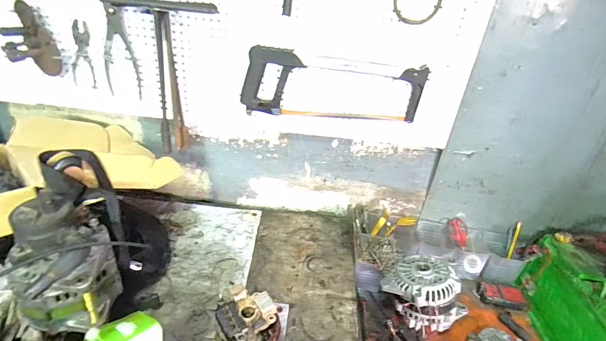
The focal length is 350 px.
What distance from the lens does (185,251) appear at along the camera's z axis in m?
0.812

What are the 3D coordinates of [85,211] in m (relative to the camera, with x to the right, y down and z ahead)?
(-0.363, 0.069, 0.580)

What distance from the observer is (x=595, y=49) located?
723 mm

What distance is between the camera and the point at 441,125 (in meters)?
0.831

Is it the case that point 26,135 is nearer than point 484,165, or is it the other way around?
point 26,135

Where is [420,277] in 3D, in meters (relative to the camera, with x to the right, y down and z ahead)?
(0.249, 0.227, 0.737)

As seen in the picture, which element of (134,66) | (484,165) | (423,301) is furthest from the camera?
(484,165)

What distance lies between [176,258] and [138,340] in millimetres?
366

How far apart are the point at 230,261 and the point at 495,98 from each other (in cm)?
71.4

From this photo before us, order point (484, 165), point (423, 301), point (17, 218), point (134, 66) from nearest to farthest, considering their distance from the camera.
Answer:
1. point (17, 218)
2. point (423, 301)
3. point (134, 66)
4. point (484, 165)

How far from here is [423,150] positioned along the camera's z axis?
35.15 inches

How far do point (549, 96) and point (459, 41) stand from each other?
0.258 meters

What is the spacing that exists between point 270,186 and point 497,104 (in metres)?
0.604

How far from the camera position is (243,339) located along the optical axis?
54.2cm

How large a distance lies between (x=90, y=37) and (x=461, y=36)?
792 millimetres

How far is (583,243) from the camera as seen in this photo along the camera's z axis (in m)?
0.873

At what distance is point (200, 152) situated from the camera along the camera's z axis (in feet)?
3.067

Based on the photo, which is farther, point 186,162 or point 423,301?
point 186,162

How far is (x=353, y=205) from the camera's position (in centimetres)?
99.5

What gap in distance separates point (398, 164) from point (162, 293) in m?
0.640

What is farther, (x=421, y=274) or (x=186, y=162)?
(x=186, y=162)

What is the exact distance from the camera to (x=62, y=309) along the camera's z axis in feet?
1.726

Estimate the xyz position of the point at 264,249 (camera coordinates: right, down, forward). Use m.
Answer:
(-0.092, 0.191, 0.841)
